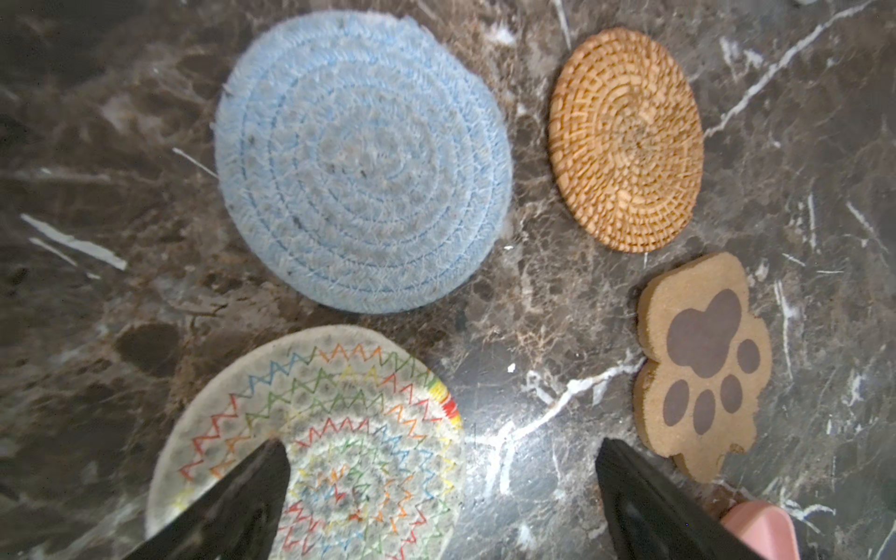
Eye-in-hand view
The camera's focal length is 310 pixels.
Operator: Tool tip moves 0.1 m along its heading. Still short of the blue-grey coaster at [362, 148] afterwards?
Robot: No.
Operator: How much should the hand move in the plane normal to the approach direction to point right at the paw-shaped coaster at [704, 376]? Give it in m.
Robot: right: 0.152, then down: 0.042
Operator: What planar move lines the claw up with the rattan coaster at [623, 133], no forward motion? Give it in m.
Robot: right: 0.092, then up: 0.078
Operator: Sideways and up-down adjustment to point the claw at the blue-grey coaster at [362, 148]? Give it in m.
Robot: left: 0.030, then up: 0.076
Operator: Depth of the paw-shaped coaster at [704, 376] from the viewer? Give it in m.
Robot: 0.183
